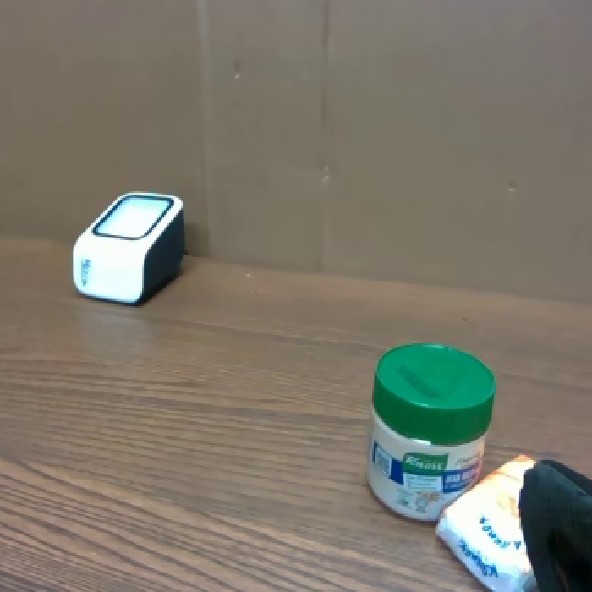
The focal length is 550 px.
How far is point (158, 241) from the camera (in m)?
0.582
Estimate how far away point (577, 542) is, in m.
0.078
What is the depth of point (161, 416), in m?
0.411
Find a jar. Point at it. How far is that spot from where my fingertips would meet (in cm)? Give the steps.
Where the fingertips would meet: pixel (259, 487), depth ≈ 9.5 cm
Jar: pixel (432, 398), depth ≈ 29.0 cm
Ahead = object depth − fingertip depth = 29.0 − 9.5 = 19.5 cm
Right of the fingertips ≈ 9.1 cm
Down from the fingertips ≈ 2.5 cm
Total distance = √(ahead² + right² + down²) = √(19.5² + 9.1² + 2.5²) = 21.7 cm
